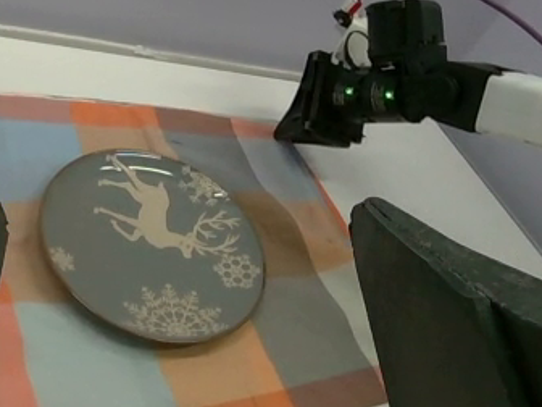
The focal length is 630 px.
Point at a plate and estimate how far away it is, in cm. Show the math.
Pixel: (152, 243)
Edges: (41, 212), (263, 280)
Span in the image = sqrt((263 - 41)**2 + (280 - 212)**2) = 232 px
Real span ~ 21.0 cm
Depth = focal length * real span / span in the image = 630 * 21.0 / 232 = 57.0 cm
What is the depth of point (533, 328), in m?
0.070
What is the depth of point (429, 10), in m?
0.606
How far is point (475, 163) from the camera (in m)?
1.014
